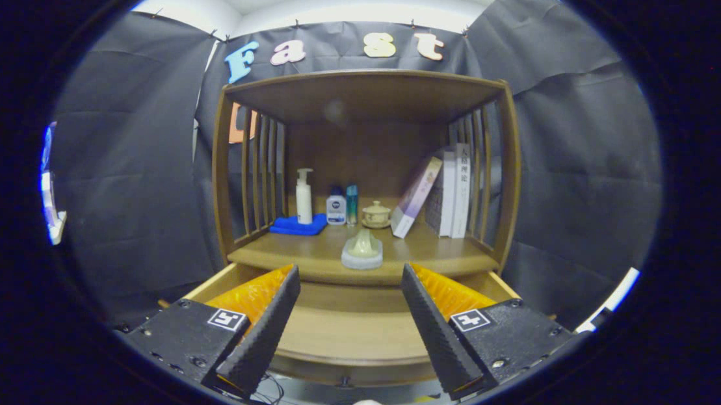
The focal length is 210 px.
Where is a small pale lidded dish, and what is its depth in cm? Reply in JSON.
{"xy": [362, 249], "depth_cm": 34.3}
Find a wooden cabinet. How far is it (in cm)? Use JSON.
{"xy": [365, 87], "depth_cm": 36.0}
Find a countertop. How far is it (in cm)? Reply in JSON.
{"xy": [321, 251], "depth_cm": 41.9}
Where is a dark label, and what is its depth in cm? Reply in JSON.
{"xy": [336, 209], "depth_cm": 62.5}
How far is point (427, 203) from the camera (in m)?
0.605
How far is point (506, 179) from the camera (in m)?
0.298
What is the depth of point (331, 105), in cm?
47.4
